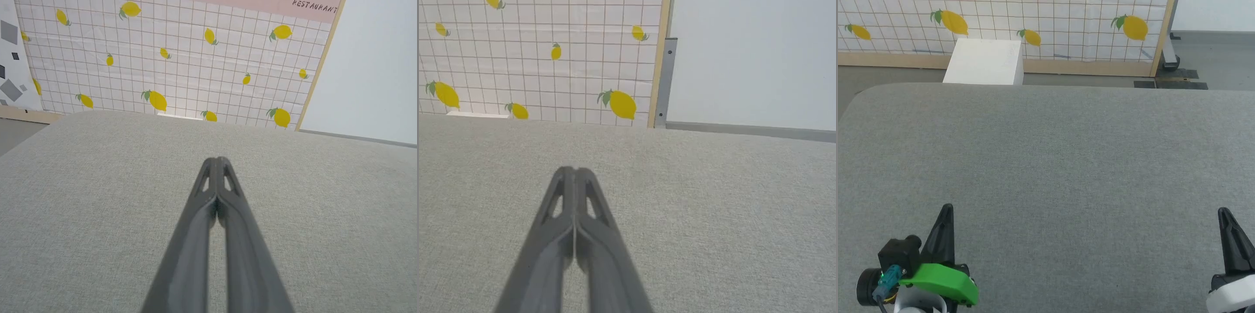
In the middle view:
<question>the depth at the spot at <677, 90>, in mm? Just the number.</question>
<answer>1099</answer>
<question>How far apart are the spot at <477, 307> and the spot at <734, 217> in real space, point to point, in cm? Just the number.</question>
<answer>23.3</answer>
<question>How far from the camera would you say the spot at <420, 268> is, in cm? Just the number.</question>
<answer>23.0</answer>
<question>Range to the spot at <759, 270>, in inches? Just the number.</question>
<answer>10.7</answer>
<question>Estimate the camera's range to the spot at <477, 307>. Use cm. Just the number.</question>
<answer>21.4</answer>
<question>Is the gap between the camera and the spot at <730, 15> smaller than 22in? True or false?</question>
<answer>false</answer>
